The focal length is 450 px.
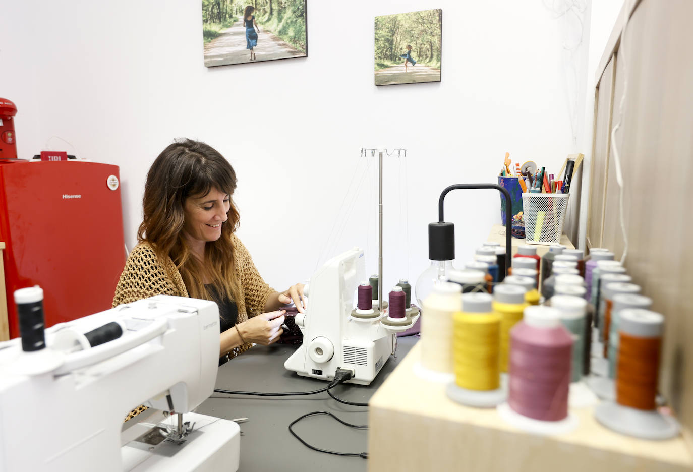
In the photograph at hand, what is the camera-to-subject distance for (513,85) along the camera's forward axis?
186 cm

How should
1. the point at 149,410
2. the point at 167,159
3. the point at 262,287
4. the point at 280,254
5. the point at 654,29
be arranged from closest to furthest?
the point at 654,29
the point at 149,410
the point at 167,159
the point at 262,287
the point at 280,254

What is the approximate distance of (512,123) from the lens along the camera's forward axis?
1.88 metres

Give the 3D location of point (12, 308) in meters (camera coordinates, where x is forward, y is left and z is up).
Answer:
(2.30, 1.71, -0.37)

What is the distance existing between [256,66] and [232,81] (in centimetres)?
16

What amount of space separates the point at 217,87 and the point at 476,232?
152 cm

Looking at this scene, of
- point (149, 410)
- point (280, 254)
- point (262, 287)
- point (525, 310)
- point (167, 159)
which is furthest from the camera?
point (280, 254)

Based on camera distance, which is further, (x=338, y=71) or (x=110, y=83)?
(x=110, y=83)

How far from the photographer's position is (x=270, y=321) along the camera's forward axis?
1418 millimetres

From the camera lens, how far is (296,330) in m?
1.45

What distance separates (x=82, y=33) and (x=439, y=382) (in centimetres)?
303

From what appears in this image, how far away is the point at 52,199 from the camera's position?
232cm

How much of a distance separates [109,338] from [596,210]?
1.25 m

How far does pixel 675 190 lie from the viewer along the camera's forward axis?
0.45 m

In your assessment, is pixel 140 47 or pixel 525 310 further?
pixel 140 47

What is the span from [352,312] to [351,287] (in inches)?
3.4

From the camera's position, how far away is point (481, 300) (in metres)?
0.45

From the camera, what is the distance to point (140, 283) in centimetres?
139

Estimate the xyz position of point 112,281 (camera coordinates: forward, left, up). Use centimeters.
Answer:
(259, 135, -26)

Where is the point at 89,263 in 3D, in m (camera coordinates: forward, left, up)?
(2.47, 1.42, -0.15)

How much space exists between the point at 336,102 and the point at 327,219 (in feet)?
1.85

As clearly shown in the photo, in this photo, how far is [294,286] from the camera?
173 cm

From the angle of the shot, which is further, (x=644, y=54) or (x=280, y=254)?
(x=280, y=254)
